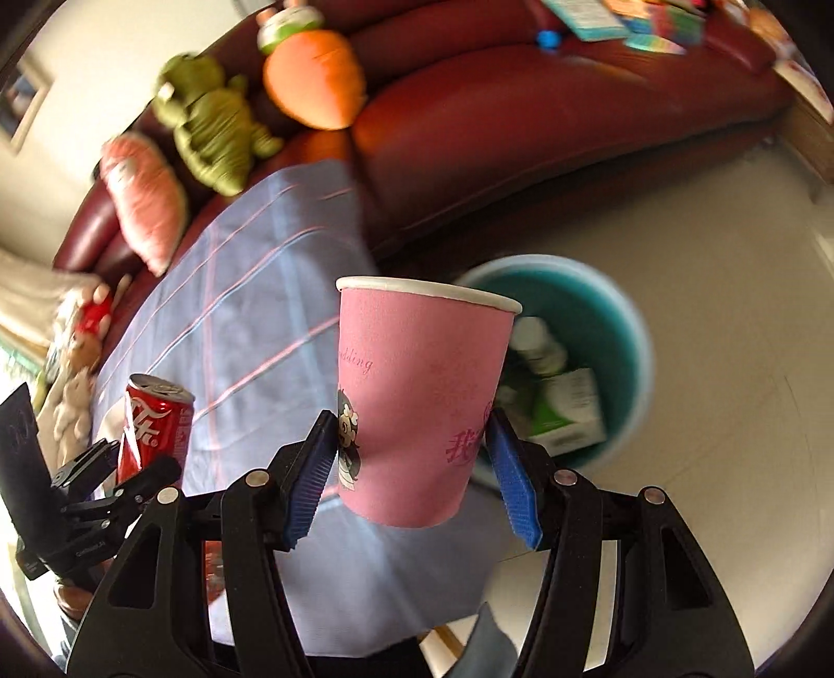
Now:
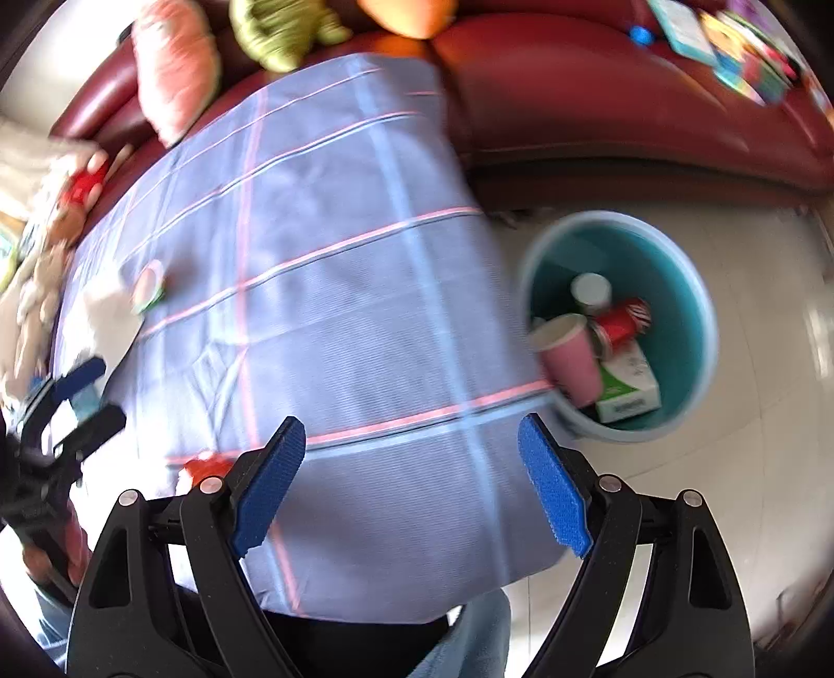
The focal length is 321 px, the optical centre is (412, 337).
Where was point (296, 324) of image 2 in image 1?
[244, 432]
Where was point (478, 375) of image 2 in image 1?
hidden
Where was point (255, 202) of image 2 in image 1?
[213, 336]
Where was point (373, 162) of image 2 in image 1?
[282, 288]
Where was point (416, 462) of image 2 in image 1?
[323, 528]
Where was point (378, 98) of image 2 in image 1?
[289, 219]
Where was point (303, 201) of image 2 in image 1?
[240, 332]
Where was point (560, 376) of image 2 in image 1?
hidden
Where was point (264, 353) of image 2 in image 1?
[228, 456]
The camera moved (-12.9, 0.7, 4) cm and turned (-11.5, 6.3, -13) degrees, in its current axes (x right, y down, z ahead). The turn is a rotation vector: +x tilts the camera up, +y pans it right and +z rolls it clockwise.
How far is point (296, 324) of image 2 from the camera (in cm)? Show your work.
Match in image 1: (244, 432)
Lens distortion: too large to triangulate
Depth by eye ≈ 24.2 cm
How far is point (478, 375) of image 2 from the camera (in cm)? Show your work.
Match in image 1: hidden, so can't triangulate
Depth by eye ≈ 20.5 cm
